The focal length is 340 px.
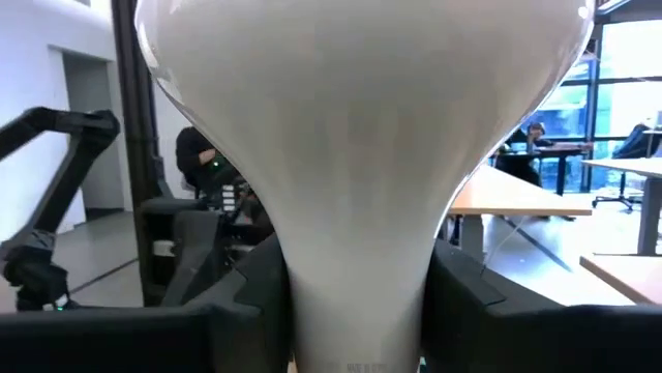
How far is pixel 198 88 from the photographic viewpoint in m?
0.053

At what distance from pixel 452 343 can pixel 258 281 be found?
4.3 centimetres

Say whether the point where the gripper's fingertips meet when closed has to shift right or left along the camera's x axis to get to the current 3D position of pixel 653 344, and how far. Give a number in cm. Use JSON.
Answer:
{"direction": "right", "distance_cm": 2.4}

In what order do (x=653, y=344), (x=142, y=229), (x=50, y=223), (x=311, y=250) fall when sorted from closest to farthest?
(x=653, y=344)
(x=311, y=250)
(x=142, y=229)
(x=50, y=223)

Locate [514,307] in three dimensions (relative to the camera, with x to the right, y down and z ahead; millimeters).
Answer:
(32, 20, 57)

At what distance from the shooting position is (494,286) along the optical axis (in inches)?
2.56

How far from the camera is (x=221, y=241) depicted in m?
0.197

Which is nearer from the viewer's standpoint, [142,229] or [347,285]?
[347,285]

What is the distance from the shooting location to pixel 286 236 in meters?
0.072

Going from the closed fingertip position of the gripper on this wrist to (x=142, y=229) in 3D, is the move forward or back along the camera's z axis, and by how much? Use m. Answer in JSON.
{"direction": "forward", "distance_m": 0.108}

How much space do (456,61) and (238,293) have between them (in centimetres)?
5.4

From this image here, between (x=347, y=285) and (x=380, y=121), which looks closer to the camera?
(x=380, y=121)

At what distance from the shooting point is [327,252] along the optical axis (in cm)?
6.9

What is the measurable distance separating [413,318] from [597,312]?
0.155 ft

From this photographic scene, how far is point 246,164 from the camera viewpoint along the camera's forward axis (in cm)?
6.2

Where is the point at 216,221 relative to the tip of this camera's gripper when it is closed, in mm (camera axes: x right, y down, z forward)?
(-78, 2, 90)

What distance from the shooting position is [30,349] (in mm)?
36

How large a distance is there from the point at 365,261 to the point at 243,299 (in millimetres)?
25

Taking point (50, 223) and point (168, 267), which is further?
point (50, 223)

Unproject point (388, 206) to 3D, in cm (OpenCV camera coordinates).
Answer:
(1.1, 0.4, 6.2)

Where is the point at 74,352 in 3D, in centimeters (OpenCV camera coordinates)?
(-2.7, 1.8, 3.6)

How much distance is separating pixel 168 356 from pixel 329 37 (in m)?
0.043

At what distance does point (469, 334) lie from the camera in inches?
2.48

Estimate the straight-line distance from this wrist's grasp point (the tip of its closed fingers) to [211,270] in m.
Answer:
0.099

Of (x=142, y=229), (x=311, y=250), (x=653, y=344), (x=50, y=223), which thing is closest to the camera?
(x=653, y=344)

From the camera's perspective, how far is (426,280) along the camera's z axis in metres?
0.080
